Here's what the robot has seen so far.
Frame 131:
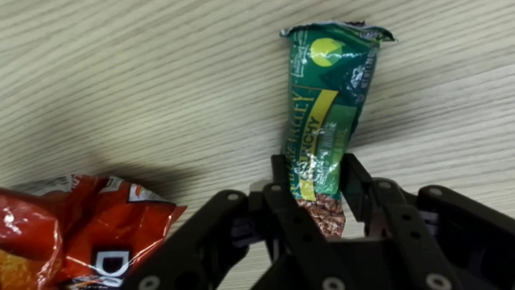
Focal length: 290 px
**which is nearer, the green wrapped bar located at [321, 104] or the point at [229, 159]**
green wrapped bar located at [321, 104]

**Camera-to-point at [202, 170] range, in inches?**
8.2

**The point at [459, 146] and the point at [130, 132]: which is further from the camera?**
point at [130, 132]

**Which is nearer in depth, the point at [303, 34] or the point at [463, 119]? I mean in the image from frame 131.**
point at [303, 34]

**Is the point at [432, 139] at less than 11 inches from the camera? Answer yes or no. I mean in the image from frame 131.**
yes

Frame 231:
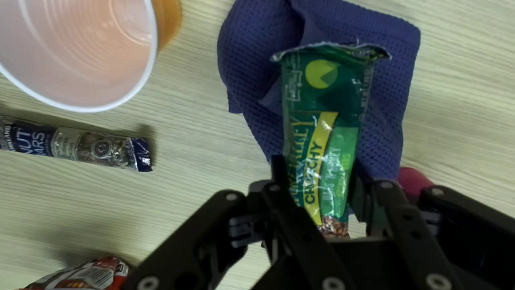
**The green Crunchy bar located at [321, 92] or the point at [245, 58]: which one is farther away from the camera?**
point at [245, 58]

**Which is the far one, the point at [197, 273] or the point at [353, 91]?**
point at [353, 91]

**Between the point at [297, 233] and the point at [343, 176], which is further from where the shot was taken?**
point at [343, 176]

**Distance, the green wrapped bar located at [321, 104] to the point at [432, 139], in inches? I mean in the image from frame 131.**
3.1

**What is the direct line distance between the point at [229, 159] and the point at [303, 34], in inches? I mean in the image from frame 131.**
4.0

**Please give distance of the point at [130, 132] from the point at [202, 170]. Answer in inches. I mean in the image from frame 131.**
2.2

